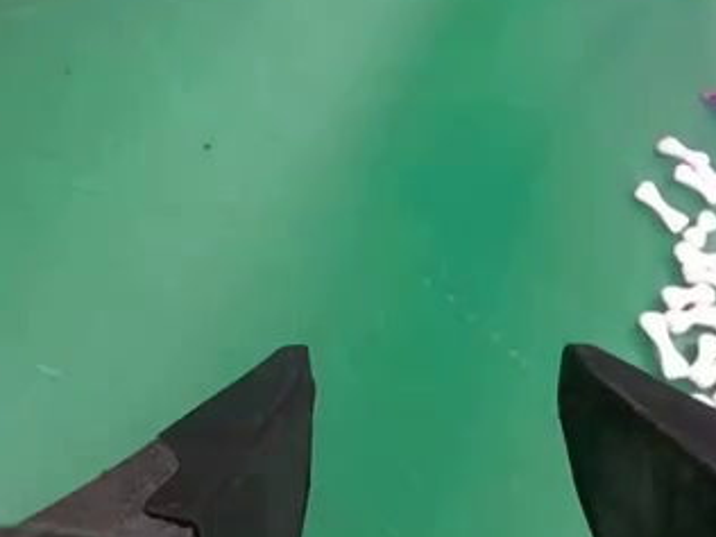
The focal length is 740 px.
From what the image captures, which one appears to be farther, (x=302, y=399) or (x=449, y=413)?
(x=449, y=413)

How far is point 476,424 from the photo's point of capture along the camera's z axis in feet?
0.70

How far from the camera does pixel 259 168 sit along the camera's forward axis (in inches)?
9.33

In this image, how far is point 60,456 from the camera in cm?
16.0

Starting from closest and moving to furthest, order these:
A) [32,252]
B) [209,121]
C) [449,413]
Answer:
1. [32,252]
2. [449,413]
3. [209,121]

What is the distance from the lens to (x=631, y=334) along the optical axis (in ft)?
0.88

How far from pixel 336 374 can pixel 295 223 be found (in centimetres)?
5.3

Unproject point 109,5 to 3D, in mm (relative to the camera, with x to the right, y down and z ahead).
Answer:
(-86, -91, 252)

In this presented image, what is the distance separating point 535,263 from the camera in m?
0.27

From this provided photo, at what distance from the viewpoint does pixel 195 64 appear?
0.833 feet

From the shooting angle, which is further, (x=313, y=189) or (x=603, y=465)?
(x=313, y=189)

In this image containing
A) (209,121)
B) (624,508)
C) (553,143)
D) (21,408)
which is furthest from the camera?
(553,143)

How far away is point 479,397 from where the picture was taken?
0.22 m

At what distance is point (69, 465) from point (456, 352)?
0.12 meters

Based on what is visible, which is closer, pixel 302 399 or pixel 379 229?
pixel 302 399

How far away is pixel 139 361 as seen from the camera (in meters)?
0.18

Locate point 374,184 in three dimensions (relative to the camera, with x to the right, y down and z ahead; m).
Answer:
(0.006, -0.029, 0.256)

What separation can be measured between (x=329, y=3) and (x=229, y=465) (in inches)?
10.89

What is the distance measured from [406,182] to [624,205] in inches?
4.41

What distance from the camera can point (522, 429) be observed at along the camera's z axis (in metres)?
0.22

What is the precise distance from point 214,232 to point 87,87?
63 mm

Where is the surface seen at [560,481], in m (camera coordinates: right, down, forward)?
(0.059, 0.062, 0.215)
